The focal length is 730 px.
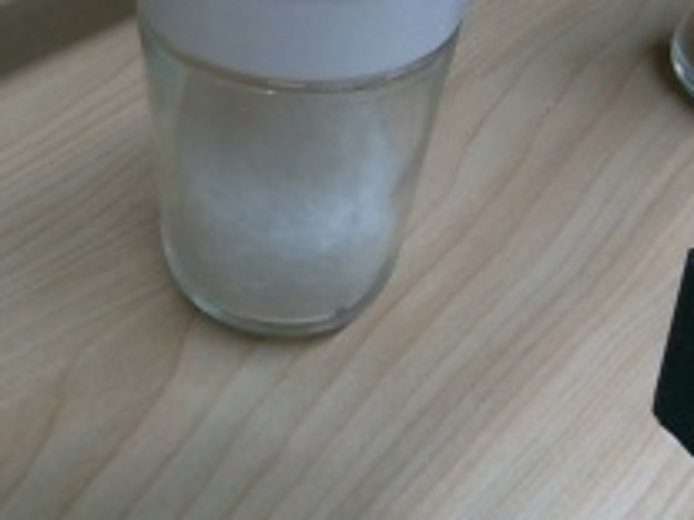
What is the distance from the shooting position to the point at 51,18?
0.821 ft

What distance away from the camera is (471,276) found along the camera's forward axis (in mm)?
204

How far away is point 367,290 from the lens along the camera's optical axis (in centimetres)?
18.4

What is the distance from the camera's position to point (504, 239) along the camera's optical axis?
215mm

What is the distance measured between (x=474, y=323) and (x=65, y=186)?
0.396 ft

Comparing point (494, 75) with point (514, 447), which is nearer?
point (514, 447)

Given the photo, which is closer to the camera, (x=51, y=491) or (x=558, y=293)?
(x=51, y=491)

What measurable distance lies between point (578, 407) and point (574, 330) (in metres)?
0.022

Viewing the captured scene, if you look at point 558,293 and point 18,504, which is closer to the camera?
point 18,504

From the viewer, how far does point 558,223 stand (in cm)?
22.3

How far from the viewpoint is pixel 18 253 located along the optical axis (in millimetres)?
186

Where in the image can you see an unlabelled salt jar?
(300, 92)

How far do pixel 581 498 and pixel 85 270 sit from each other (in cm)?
13.4

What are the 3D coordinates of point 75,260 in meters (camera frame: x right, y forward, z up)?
(-0.073, 0.188, 0.000)

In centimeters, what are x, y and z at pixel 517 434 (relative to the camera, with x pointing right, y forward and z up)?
(4.0, 17.7, -4.1)

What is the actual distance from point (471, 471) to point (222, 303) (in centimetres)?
6.9

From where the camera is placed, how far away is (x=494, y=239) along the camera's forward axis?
21.5 cm

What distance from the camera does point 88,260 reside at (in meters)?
0.189
